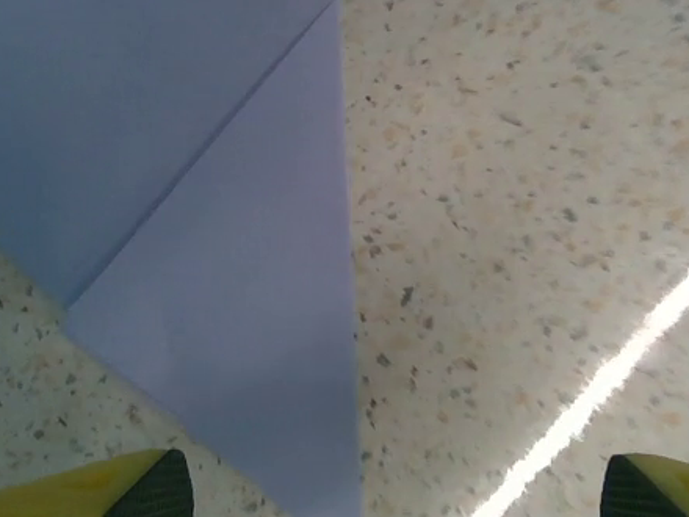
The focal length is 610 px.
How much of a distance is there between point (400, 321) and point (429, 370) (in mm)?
15

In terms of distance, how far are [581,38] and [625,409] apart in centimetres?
10.0

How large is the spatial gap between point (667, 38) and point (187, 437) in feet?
0.550

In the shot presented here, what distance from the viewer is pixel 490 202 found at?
160 millimetres

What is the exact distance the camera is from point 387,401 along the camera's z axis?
6.30 inches

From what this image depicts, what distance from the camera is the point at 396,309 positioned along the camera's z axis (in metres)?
0.161

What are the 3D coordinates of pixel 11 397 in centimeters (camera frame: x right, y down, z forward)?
(-8.7, 3.6, 16.5)

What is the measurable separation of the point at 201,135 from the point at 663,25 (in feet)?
0.422

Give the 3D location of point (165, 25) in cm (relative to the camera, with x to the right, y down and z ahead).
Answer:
(-4.8, -6.2, 16.6)

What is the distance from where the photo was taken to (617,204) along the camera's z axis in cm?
15.8

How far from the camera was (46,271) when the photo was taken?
0.544ft

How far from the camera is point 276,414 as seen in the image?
16.2 centimetres

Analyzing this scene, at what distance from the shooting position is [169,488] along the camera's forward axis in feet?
0.290

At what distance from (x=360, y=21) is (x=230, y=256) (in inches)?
2.83

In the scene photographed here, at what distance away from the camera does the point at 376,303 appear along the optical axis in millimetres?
161

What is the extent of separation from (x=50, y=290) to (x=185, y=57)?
0.234ft

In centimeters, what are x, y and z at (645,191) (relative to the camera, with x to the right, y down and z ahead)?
(8.1, -1.8, 15.8)

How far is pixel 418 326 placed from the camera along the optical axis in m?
0.160
